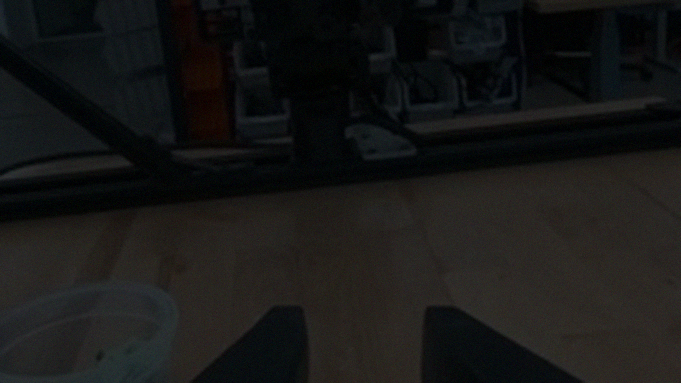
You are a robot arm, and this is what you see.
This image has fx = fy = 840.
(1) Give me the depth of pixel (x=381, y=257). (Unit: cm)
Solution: 60.7 centimetres
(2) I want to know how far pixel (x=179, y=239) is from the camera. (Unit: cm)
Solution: 67.4 centimetres
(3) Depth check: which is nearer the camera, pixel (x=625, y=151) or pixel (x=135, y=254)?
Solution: pixel (x=135, y=254)
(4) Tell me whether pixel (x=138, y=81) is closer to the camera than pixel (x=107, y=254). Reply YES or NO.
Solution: NO
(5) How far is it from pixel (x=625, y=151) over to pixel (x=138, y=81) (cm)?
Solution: 214.2 centimetres
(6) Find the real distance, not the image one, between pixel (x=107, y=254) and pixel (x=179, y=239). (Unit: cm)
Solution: 6.0 centimetres
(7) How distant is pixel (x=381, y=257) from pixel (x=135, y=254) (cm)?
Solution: 19.3 centimetres
